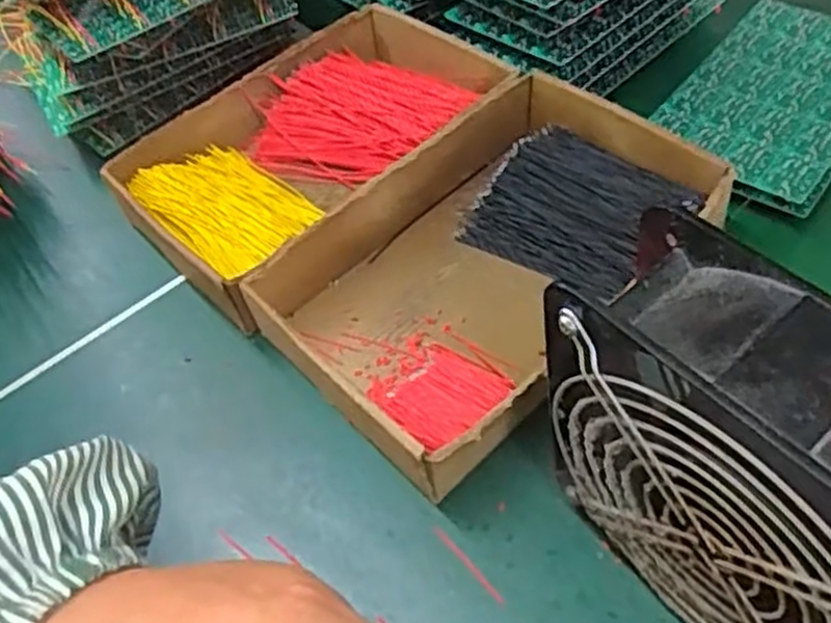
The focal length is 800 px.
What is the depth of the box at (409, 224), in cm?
47.3
